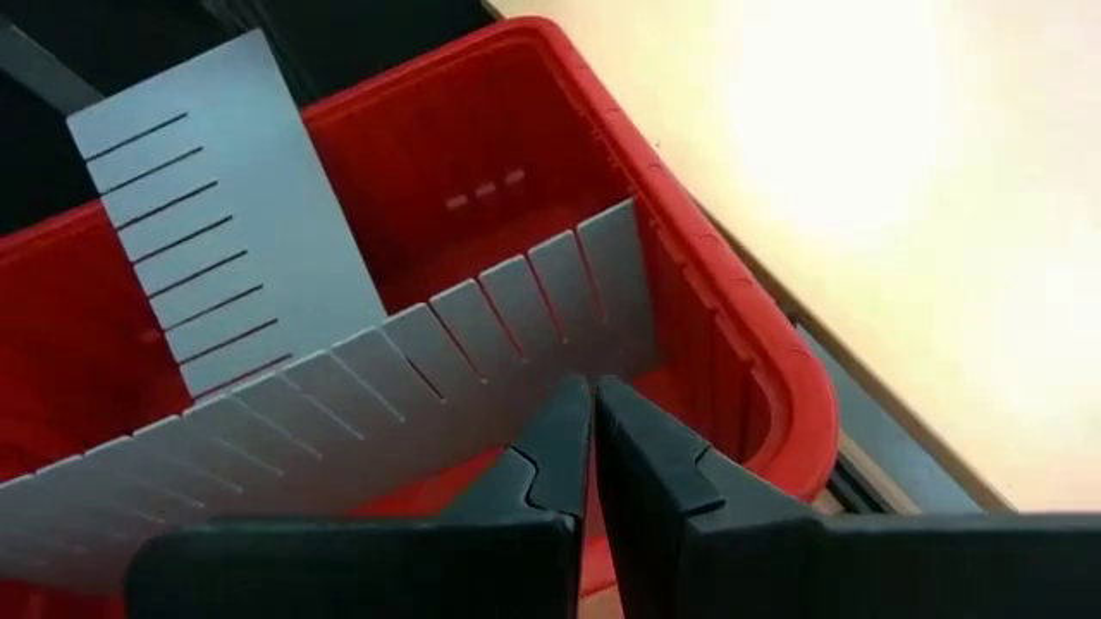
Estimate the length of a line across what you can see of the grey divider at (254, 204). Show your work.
Real span ~ 17.5 cm
Edges: (132, 260), (323, 174)
Span in pixels = sqrt((323 - 132)**2 + (260 - 174)**2) = 209 px
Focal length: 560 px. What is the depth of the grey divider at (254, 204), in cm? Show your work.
Depth = focal length * real span / span in pixels = 560 * 17.5 / 209 = 46.9 cm
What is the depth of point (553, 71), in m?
0.434
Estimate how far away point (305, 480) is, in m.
0.420
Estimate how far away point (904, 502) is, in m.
0.377
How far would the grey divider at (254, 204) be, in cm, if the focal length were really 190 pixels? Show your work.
Depth = focal length * real span / span in pixels = 190 * 17.5 / 209 = 15.9 cm
